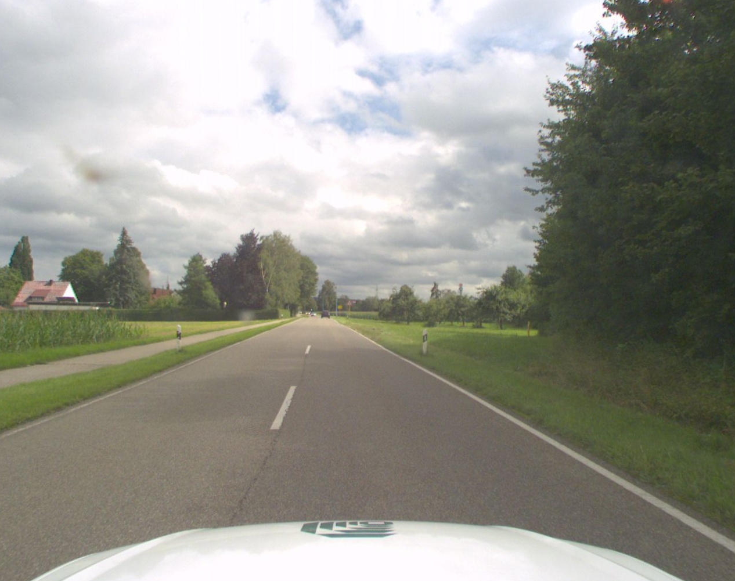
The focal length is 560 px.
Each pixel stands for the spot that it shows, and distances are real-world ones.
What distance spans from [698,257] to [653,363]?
2.30 meters

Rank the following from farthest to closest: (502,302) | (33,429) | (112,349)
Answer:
(502,302), (112,349), (33,429)

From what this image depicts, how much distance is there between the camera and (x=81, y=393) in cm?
963

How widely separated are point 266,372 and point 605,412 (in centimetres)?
784

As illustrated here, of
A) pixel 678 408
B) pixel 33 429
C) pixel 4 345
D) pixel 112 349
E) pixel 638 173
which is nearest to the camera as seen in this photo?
pixel 33 429

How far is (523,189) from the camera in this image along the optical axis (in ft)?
59.4

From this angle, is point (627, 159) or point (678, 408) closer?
point (678, 408)

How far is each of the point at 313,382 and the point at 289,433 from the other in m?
4.67

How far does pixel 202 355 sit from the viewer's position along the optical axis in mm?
18062

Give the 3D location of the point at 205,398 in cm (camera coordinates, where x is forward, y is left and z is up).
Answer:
(952, 283, -185)

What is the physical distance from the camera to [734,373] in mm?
10327

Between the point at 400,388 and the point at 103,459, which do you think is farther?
the point at 400,388

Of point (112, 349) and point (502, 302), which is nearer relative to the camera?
point (112, 349)

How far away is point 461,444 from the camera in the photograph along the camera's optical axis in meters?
6.34

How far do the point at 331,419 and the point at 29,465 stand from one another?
3.63 m

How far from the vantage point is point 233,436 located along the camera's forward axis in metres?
6.74

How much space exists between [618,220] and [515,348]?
9004 millimetres

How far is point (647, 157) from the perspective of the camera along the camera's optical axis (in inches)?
459

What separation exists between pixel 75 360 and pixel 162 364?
23.4ft

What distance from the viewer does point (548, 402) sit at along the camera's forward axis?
8917mm

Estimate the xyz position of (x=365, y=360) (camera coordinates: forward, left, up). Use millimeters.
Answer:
(16512, 117, -2055)

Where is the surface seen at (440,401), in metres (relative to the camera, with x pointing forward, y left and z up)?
(9.15, -1.16, -1.79)

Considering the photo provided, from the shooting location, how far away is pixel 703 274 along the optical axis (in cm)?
1263
